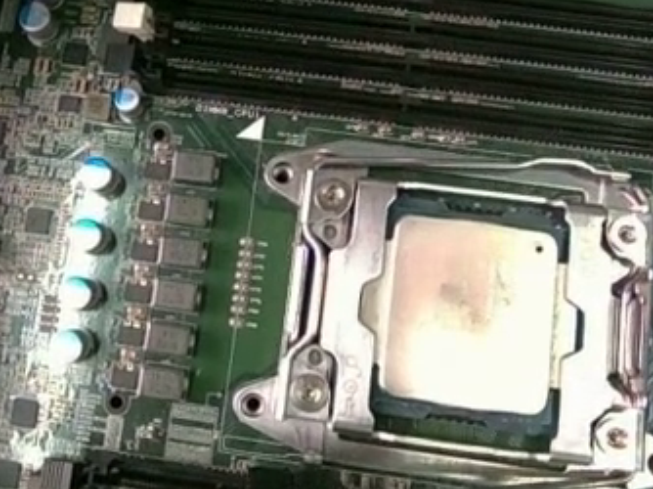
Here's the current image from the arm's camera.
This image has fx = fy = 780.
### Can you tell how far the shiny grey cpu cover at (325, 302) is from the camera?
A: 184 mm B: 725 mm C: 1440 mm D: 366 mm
A

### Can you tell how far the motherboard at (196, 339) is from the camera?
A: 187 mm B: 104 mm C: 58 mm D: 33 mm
A

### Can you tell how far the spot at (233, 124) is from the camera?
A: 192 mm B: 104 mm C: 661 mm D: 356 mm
A

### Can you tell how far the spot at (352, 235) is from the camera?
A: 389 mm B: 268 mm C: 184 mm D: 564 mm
C

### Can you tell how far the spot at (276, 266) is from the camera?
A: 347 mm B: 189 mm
B

